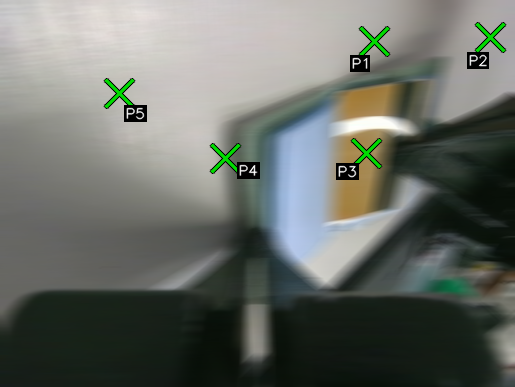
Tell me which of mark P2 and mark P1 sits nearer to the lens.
mark P1
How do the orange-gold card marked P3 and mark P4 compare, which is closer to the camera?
mark P4
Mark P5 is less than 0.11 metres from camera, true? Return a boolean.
true
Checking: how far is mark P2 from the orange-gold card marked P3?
0.261 metres
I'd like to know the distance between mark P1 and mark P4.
0.110 metres
